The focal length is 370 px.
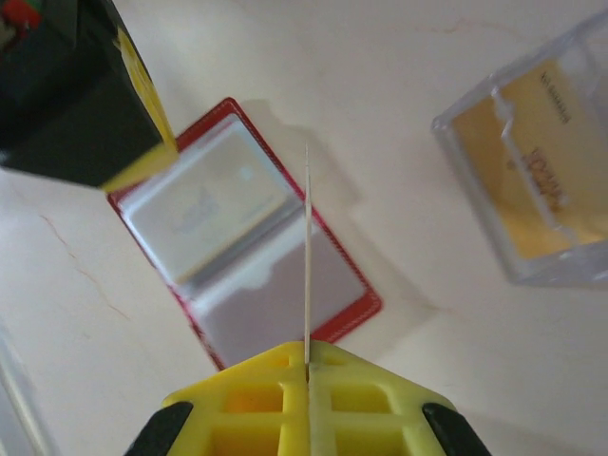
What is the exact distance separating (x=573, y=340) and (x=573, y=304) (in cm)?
2.0

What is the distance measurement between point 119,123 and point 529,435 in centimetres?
25.4

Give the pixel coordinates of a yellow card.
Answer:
(532, 181)

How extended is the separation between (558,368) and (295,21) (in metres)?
0.252

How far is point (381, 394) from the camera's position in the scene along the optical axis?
0.229ft

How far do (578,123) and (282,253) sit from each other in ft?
0.518

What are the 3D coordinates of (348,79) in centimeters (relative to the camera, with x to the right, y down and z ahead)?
(2.8, -8.9, 22.4)

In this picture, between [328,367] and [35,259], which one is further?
[35,259]

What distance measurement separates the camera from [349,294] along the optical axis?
0.213 meters

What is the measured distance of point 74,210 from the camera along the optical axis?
246 mm

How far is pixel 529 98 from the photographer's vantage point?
175 mm

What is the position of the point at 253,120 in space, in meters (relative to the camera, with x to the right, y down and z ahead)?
(-0.030, -0.067, 0.231)

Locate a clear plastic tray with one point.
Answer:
(456, 142)

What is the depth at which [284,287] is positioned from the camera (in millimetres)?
218

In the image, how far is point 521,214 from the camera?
0.647 ft

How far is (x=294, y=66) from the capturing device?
229 mm

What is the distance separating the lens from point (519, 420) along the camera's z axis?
0.204 meters

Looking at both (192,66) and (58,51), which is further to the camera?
(192,66)
